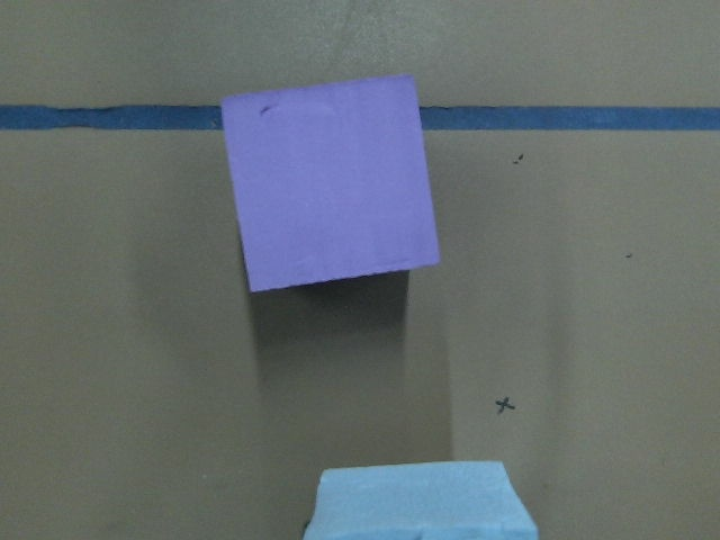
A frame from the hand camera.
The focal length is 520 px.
Question: Exceeds 4 centimetres in width: the purple block at <329, 169>? Reply YES or NO.
Answer: YES

Question: In three-dimensional space, how far apart are the blue block at <453, 500> and the purple block at <329, 169>? Reply in plain English.
Answer: distance from the blue block at <453, 500> to the purple block at <329, 169> is roughly 10.2 centimetres

Question: I want to know how far the purple block at <329, 169> is from the camera. Reply in plain English.
Answer: The camera is separated from the purple block at <329, 169> by 15.8 centimetres.

Question: Camera-to-blue block at <453, 500> range? Reply in plain English.
Answer: From the look of it, the blue block at <453, 500> is 14.4 centimetres from the camera.

